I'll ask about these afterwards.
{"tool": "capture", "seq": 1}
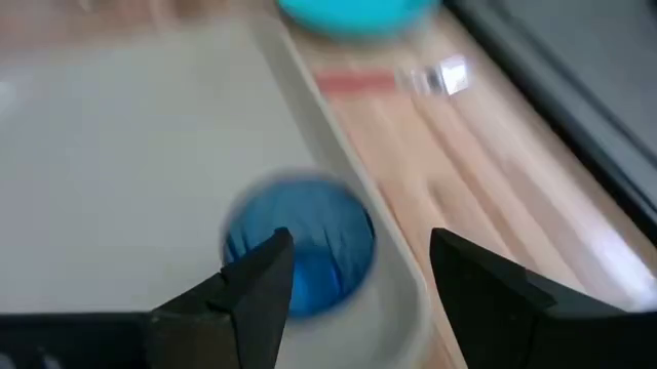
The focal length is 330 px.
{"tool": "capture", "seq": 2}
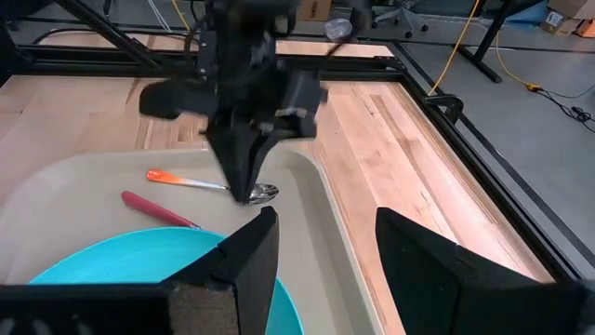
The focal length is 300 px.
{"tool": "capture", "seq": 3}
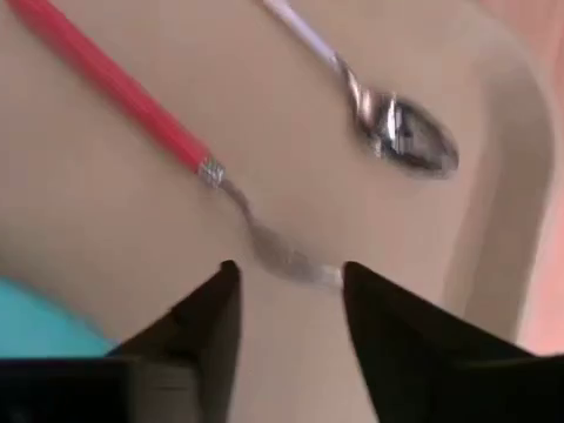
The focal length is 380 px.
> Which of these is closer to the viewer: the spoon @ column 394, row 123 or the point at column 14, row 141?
The point at column 14, row 141.
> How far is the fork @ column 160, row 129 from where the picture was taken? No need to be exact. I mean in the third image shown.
15 centimeters.
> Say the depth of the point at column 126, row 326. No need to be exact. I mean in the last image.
15 centimeters.
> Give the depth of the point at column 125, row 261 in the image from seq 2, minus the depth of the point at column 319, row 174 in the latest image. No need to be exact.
12 centimeters.
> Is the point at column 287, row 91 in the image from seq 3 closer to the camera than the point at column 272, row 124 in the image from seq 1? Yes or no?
Yes.
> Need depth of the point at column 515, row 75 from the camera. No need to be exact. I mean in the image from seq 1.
43 centimeters.
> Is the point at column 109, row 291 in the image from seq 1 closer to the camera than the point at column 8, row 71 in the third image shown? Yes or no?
No.
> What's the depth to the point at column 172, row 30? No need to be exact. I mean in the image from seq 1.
43 centimeters.
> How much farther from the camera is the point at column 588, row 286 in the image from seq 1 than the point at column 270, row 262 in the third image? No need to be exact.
12 centimeters.
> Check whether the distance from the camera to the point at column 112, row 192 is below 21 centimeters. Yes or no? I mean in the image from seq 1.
No.
